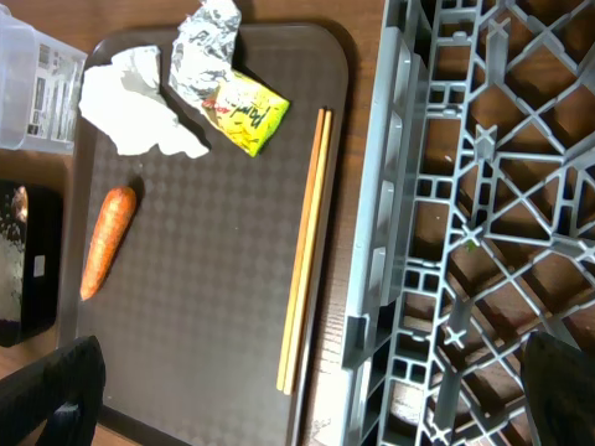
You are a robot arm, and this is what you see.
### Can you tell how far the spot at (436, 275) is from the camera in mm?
around 285 millimetres

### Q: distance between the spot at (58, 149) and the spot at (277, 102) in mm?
around 254 millimetres

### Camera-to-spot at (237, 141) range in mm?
around 357 millimetres

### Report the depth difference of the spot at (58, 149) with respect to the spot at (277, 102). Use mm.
around 93 millimetres

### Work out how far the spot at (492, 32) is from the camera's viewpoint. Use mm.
around 196 millimetres

